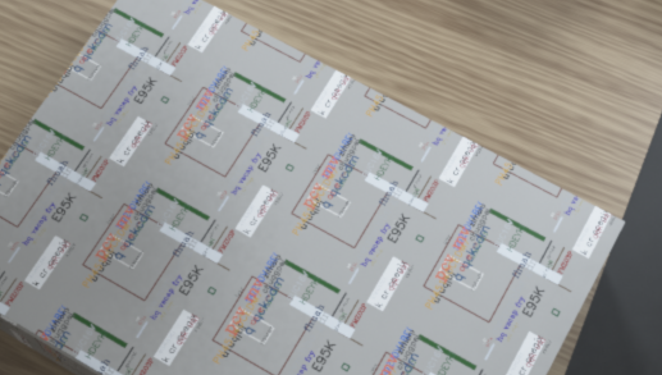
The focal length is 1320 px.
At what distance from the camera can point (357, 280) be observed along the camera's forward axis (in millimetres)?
484

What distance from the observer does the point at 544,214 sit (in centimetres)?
49.5

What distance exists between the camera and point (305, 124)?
506mm

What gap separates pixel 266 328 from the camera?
18.77 inches

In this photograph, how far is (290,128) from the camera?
505 mm

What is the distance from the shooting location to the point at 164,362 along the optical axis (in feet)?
1.55

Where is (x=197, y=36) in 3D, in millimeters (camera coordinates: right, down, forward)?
(-53, -60, 518)

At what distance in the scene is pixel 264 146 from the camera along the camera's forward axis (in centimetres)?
50.2

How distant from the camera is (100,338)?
0.47 metres
